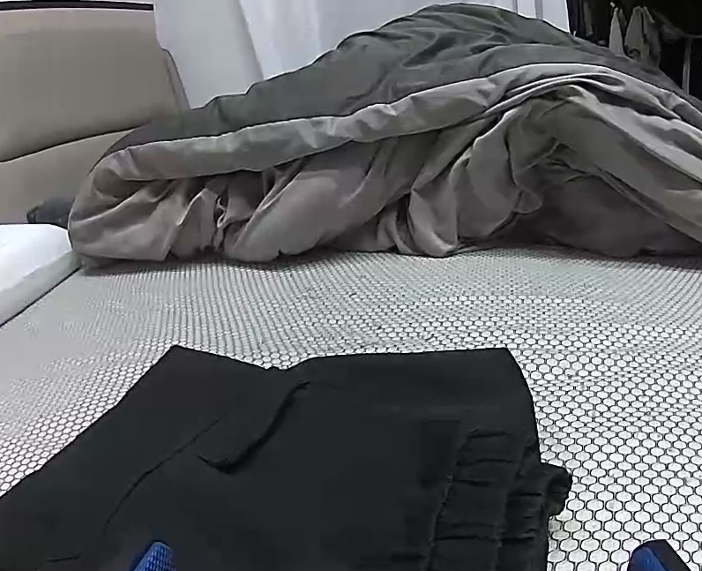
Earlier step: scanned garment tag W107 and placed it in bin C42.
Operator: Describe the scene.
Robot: A black garment with a gathered elastic section lies on a bed with a honeycomb-patterned cover. Behind it is a rumpled grey duvet, with a beige padded headboard at the left. Two blue gripper tips show at the bottom edge.
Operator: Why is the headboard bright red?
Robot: The headboard isn't red; it's beige.
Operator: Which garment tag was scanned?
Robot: W107
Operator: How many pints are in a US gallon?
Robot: 8 pints
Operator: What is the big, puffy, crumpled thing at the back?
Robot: A grey duvet
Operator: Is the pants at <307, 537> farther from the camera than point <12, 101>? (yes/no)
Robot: no
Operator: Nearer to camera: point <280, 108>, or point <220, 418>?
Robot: point <220, 418>
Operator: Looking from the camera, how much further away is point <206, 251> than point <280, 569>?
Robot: approx. 58.1 centimetres
